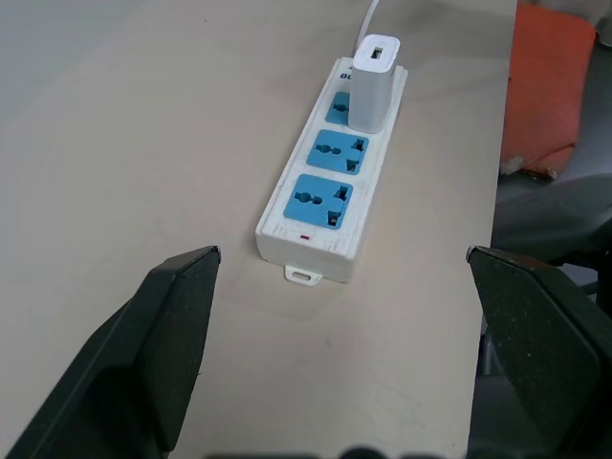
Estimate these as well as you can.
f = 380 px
In the real world, how wide is the charger at (374,82), in inches? Leave out the unit.

1.0

What depth would a depth sensor at the camera report for the strip at (325,183), in inches? Leave out the unit.

8.7

How long is the charger at (374,82) please, in inches? Leave out the unit.

2.3

